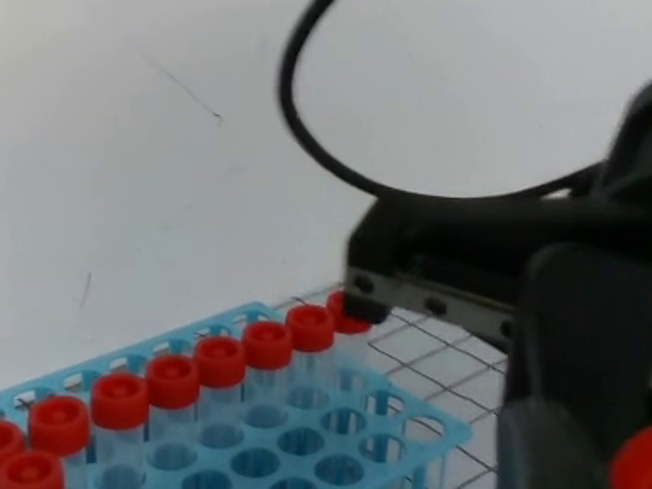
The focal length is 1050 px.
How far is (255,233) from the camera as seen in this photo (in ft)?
2.619

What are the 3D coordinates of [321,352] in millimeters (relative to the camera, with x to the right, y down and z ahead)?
(-2, 61, 593)

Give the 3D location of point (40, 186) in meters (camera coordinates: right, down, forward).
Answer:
(-0.178, -0.036, 0.654)

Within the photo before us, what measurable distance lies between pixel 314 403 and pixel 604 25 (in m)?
0.571

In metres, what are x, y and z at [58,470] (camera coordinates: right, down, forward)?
(-0.117, 0.099, 0.464)

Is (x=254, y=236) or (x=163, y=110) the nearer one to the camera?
(x=163, y=110)

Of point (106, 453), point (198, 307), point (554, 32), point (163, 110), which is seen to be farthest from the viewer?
point (554, 32)

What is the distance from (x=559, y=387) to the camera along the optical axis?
0.596ft

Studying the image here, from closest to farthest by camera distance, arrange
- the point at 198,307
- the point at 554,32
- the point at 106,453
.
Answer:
the point at 106,453 → the point at 198,307 → the point at 554,32

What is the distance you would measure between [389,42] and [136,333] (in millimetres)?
296

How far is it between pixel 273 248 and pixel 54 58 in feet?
0.833

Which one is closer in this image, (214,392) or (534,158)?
(214,392)

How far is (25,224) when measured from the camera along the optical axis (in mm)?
657

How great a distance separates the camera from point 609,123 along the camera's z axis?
107.9 centimetres

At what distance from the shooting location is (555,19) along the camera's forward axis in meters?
0.951

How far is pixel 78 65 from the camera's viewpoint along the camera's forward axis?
2.102 feet

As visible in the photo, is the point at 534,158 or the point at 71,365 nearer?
the point at 71,365

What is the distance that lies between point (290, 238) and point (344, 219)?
0.058m

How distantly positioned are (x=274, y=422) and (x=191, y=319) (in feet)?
0.698

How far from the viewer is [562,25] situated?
961 mm

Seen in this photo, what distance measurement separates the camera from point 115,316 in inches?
28.90

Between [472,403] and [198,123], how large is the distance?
0.883 ft

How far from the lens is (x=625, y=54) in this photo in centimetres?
105.1
